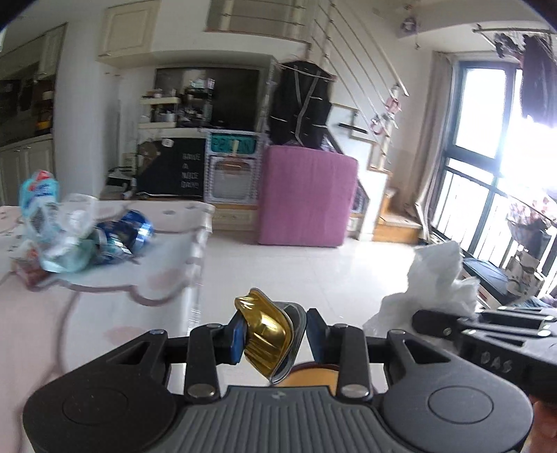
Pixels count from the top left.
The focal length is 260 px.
what is distance between pixel (x=364, y=108) and pixel (x=435, y=122)
Options: 1.08 meters | 3.44 meters | 0.60 meters | 1.92 meters

1.08 meters

what is distance of pixel (x=347, y=253) to the camera
Options: 2.14 meters | 3.00 meters

2.14 meters

Find the distance between pixel (x=227, y=251) and the camera.
Options: 0.49 meters | 3.75 meters | 1.90 meters | 0.96 meters

1.90 meters

Roughly how far is pixel (x=399, y=84) from pixel (x=347, y=253) in the actual scene?
Options: 1.60 meters | 0.89 meters | 0.28 meters | 0.50 meters

1.60 meters

What's the camera depth reading for pixel (x=282, y=185)?
Options: 2.63 meters | 1.83 meters

1.83 meters

closer one? pixel (x=364, y=108) / pixel (x=435, y=122)
Options: pixel (x=364, y=108) | pixel (x=435, y=122)

pixel (x=364, y=108)

